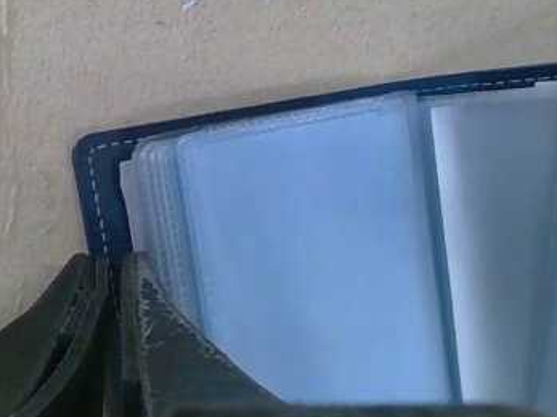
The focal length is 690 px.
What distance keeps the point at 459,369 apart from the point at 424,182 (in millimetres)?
48

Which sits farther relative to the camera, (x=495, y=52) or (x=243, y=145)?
(x=495, y=52)

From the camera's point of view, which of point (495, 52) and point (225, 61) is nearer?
point (225, 61)

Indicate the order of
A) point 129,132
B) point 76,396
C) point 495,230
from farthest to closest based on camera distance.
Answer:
point 495,230 → point 129,132 → point 76,396

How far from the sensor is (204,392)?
0.078 m

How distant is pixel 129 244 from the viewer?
6.01 inches

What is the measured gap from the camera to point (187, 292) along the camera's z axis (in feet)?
0.515

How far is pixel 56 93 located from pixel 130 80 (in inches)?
0.66

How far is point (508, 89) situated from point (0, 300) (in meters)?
0.128

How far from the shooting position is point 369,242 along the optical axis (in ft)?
0.567

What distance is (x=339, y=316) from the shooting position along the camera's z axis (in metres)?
0.172

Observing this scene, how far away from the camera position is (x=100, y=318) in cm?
11.3

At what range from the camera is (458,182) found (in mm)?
177

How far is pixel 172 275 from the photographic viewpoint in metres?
0.156

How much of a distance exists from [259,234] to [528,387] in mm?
71

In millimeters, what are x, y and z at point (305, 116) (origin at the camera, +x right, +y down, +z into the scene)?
(6, -22, 164)

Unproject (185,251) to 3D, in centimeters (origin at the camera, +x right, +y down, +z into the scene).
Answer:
(-2.1, 1.0, 15.6)

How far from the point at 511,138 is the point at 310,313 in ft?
0.199

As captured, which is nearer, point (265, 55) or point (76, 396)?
point (76, 396)

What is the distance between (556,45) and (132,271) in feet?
0.436

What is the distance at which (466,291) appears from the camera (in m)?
0.180

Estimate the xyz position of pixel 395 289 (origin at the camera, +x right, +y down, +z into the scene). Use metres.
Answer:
(0.027, 0.019, 0.177)

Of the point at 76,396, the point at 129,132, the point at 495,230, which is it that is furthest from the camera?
the point at 495,230
